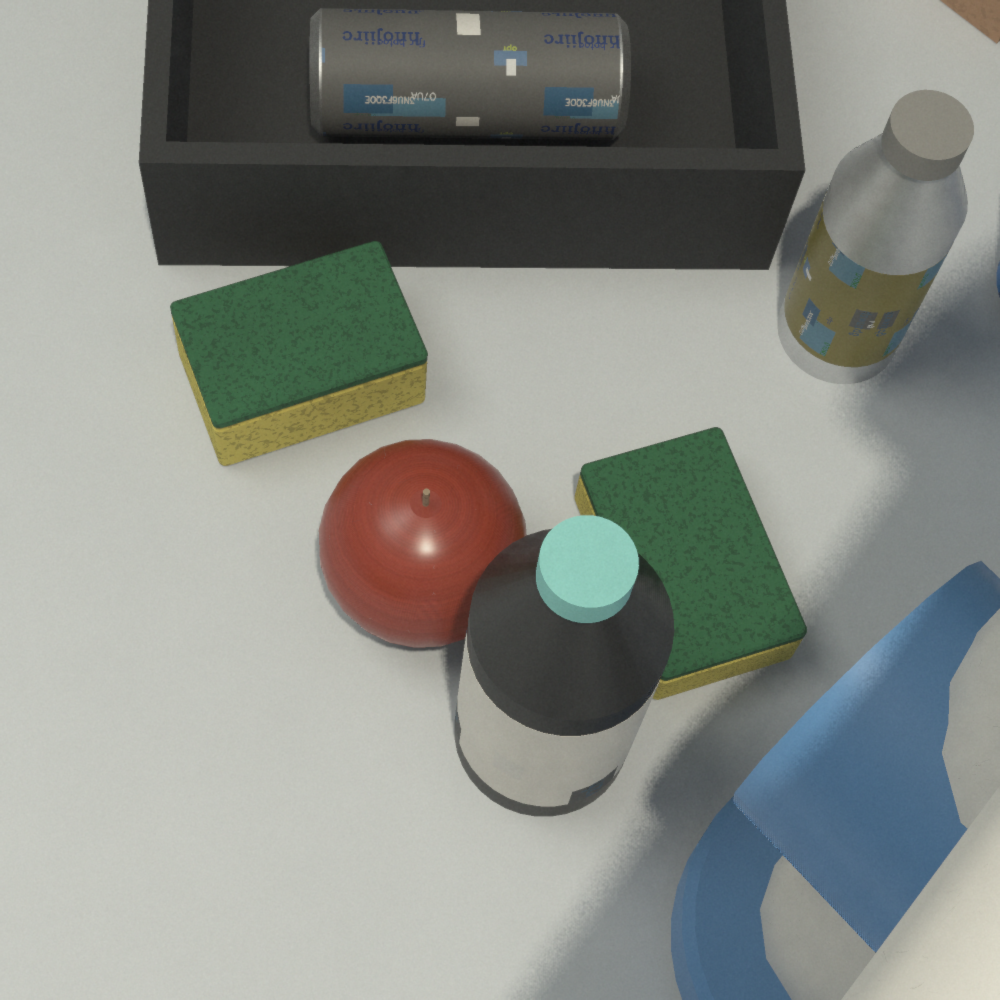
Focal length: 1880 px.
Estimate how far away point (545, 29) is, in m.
0.79
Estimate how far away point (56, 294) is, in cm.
78.3
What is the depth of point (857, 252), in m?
0.70
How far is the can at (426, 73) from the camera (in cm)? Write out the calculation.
Actual size ~ 13.3 cm
Endpoints: (310, 72), (630, 76)
Size in the image = sqrt((630 - 310)**2 + (76 - 72)**2) = 320 px
Depth = focal length * actual size / size in the image = 1880 * 13.3 / 320 = 78.1 cm
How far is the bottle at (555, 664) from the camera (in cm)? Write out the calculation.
Actual size ~ 6.4 cm
Endpoints: (464, 651), (659, 680)
Size in the image = sqrt((659 - 464)**2 + (680 - 651)**2) = 197 px
Depth = focal length * actual size / size in the image = 1880 * 6.4 / 197 = 61.1 cm
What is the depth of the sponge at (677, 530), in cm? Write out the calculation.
Actual size ~ 9.5 cm
Endpoints: (644, 447), (735, 675)
Size in the image = sqrt((735 - 644)**2 + (675 - 447)**2) = 245 px
Depth = focal length * actual size / size in the image = 1880 * 9.5 / 245 = 72.9 cm
